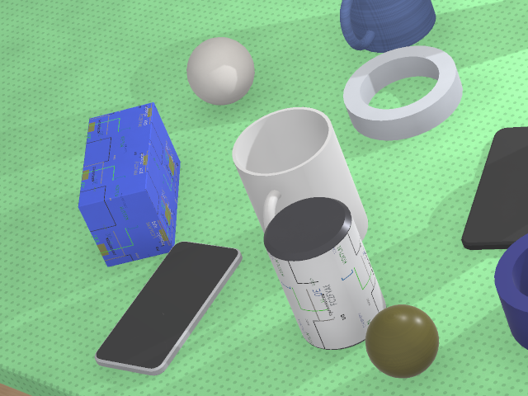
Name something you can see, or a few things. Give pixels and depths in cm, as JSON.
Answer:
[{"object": "ball", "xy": [220, 71], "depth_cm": 200.8}]

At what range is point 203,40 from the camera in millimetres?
2153

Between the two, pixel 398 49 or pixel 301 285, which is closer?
pixel 301 285

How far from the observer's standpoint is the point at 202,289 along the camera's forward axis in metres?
1.84

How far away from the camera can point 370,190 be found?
1.88 m

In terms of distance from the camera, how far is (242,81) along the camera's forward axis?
2018 mm

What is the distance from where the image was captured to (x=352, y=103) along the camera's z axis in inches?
76.72

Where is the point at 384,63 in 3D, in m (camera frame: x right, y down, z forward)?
(0.112, -0.126, 1.981)

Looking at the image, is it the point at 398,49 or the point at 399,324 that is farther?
the point at 398,49

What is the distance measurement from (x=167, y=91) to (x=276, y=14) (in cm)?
14.1

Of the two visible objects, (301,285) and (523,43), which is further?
(523,43)

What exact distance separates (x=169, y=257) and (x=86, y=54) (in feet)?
1.27

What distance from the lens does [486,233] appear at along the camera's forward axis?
1777 millimetres

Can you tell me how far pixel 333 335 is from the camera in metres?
1.72

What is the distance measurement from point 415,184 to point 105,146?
28.7 centimetres

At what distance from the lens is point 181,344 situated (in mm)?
1801

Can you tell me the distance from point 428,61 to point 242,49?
0.605 feet

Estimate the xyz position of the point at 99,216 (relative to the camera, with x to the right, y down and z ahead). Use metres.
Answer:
(-0.146, 0.016, 1.881)
